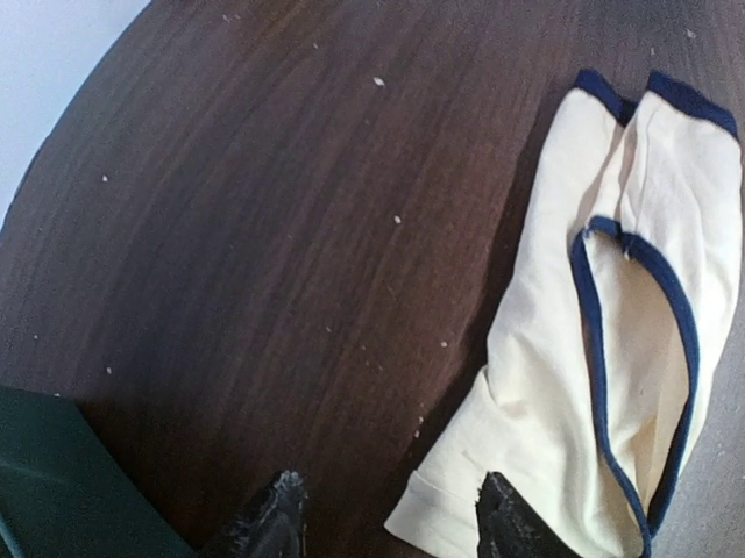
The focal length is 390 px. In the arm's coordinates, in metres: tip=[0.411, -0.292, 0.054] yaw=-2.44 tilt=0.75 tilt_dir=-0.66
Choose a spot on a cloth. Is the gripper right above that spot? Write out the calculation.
Cloth: pixel (586, 403)
Where the gripper would land: (408, 470)
Gap right in the picture ~ 0.061 m
Gap up in the picture ~ 0.022 m
Picture right, in the arm's axes = (cos(yaw), sin(yaw)) = (cos(-2.44), sin(-2.44)) = (-0.764, -0.645)
Picture up, in the arm's axes = (-sin(yaw), cos(yaw)) = (0.645, -0.764)
Move = gap right * picture right + gap up * picture up = 0.061 * (-0.764, -0.645) + 0.022 * (0.645, -0.764) = (-0.032, -0.056) m
New position = tip + move = (0.411, -0.292) + (-0.032, -0.056) = (0.379, -0.348) m
Length of the move = sqrt((-0.032)**2 + (-0.056)**2) = 0.064 m
Lined up (within 0.02 m)? 0.064 >= 0.02, so no
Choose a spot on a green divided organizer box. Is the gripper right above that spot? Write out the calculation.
Green divided organizer box: pixel (71, 505)
Where the gripper would land: (408, 470)
Gap right in the picture ~ -0.114 m
Gap up in the picture ~ -0.024 m
Picture right, in the arm's axes = (cos(yaw), sin(yaw)) = (cos(-2.44), sin(-2.44)) = (-0.764, -0.645)
Picture up, in the arm's axes = (-sin(yaw), cos(yaw)) = (0.645, -0.764)
Move = gap right * picture right + gap up * picture up = -0.114 * (-0.764, -0.645) + (-0.024) * (0.645, -0.764) = (0.072, 0.092) m
New position = tip + move = (0.411, -0.292) + (0.072, 0.092) = (0.483, -0.200) m
Length of the move = sqrt(0.072**2 + 0.092**2) = 0.117 m
Lined up (within 0.02 m)? 0.117 >= 0.02, so no
